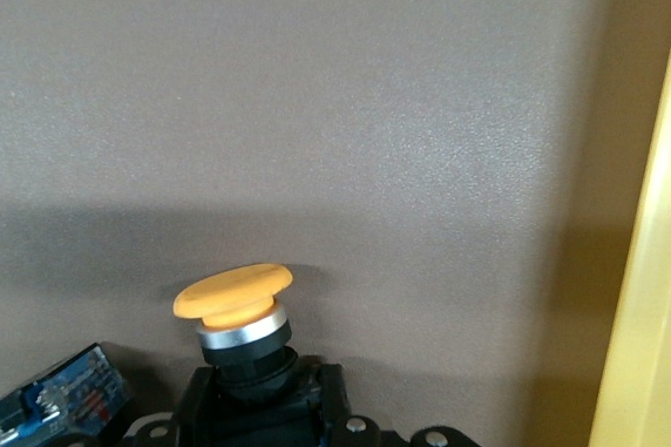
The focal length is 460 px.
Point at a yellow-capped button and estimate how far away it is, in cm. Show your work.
Location: (231, 299)
Opposite edges: (177, 316), (291, 281)
Apparent size = sqrt((291 - 177)^2 + (316 - 281)^2) = 119 px
Physical size ≈ 3.7 cm
Distance = focal length * physical size / apparent size = 460 * 3.7 / 119 = 14.3 cm
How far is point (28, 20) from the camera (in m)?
0.159
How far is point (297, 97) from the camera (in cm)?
15.9
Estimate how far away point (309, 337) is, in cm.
16.3
